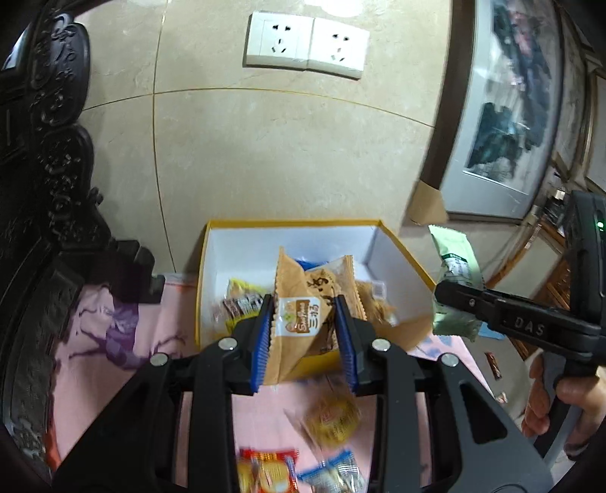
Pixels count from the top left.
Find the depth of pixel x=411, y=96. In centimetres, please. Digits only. 31.3
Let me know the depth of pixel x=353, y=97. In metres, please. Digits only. 0.303
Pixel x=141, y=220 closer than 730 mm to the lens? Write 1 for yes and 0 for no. 1
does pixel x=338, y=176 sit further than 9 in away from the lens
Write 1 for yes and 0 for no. 1
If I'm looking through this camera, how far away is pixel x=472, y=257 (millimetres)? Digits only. 173
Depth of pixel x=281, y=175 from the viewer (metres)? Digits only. 0.357
